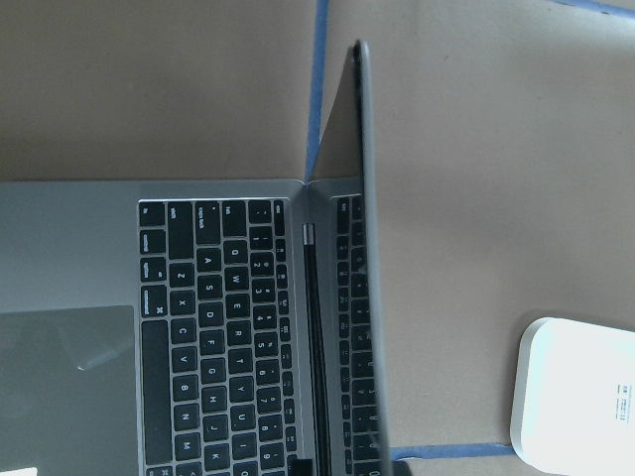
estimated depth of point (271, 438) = 12.9 in
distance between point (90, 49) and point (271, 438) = 12.1 in
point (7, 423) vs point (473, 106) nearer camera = point (7, 423)
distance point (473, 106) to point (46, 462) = 16.3 in
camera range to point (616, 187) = 16.4 in
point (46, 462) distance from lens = 11.6 in
